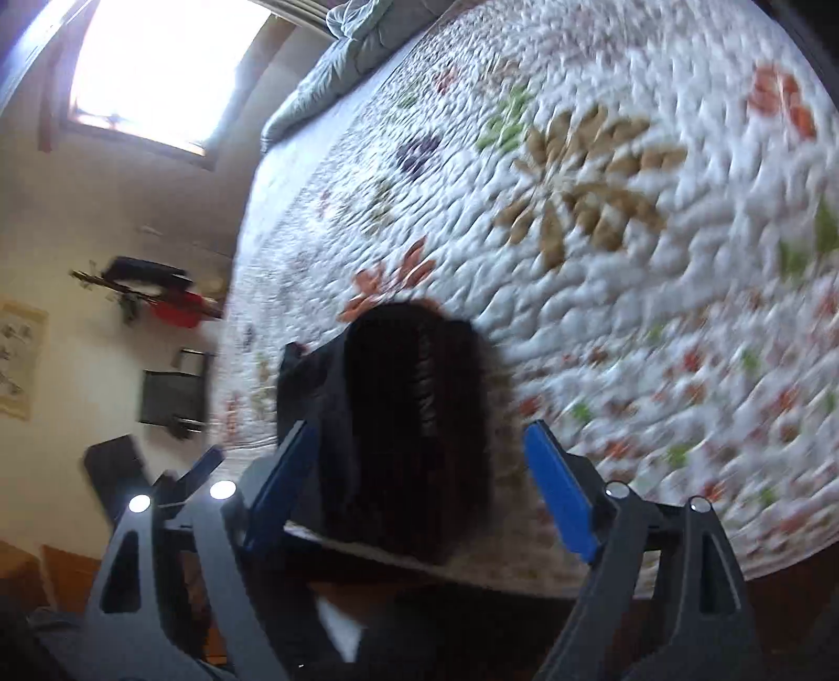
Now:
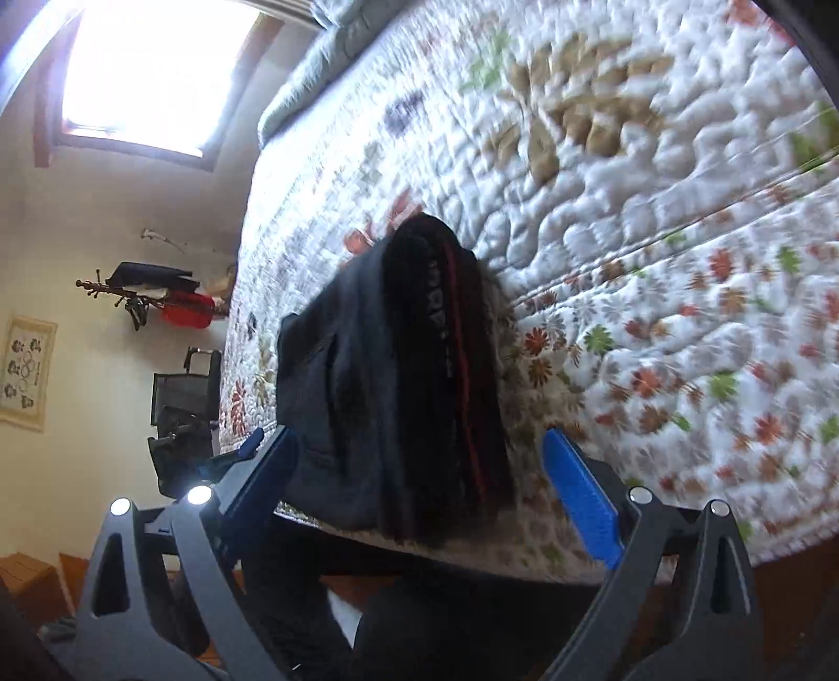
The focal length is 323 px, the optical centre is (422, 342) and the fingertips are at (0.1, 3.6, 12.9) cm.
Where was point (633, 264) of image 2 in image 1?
[618, 352]
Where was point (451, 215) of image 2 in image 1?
[463, 279]
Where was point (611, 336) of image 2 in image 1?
[592, 410]
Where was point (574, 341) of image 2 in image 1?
[562, 410]
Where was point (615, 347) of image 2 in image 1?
[594, 419]
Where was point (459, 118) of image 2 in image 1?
[475, 177]
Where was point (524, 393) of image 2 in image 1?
[515, 446]
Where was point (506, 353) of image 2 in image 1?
[501, 413]
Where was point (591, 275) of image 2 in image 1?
[581, 357]
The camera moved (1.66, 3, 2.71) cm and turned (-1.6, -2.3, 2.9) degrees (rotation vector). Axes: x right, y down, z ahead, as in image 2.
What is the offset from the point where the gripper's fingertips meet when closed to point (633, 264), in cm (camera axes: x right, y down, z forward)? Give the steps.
Match in image 1: (618, 352)
Lens distortion: too large to triangulate
Estimated depth ~ 11.4 cm
Right of the camera ~ 9.1 cm
Down from the camera ~ -3.4 cm
Offset = (right, down, depth) - fingertips = (9.1, -3.4, 11.4) - (0.1, 3.6, 12.9) = (9.0, -7.0, -1.5) cm
Would the fingertips close on that exact spot? no
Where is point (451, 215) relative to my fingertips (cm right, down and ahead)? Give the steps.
Match in image 1: (463, 279)
Lens distortion: too large to triangulate
Estimated depth ~ 19.7 cm
Right of the camera ~ 1.9 cm
Down from the camera ~ -8.3 cm
Offset = (right, down, depth) - fingertips = (1.9, -8.3, 19.7) - (0.1, 3.6, 12.9) = (1.8, -11.9, 6.8) cm
Would the fingertips close on that exact spot? no
